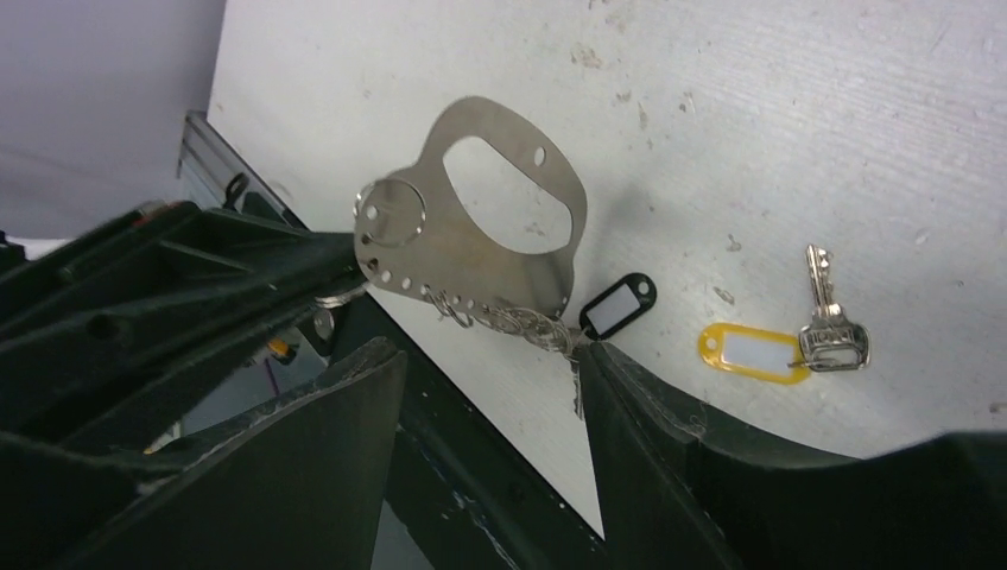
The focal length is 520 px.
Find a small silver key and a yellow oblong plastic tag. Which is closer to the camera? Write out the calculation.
Small silver key: at (834, 339), depth ≈ 21.4 cm
Yellow oblong plastic tag: at (746, 350), depth ≈ 23.7 cm
Comparison: 21.4 < 23.7
Closer to the camera: small silver key
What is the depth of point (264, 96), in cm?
51.5
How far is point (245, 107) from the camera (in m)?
0.542
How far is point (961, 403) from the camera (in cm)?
19.0
